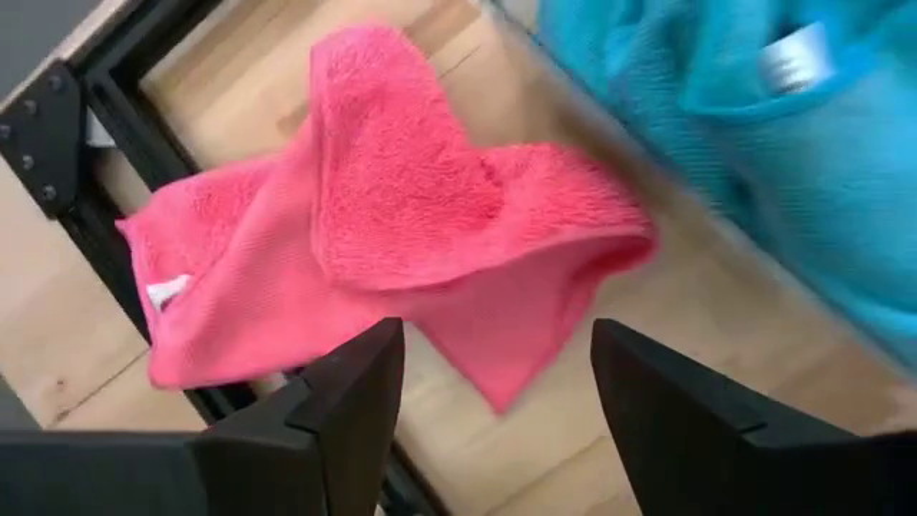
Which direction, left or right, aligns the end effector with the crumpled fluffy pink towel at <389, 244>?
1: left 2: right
1

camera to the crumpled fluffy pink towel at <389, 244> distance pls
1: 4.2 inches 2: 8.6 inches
2

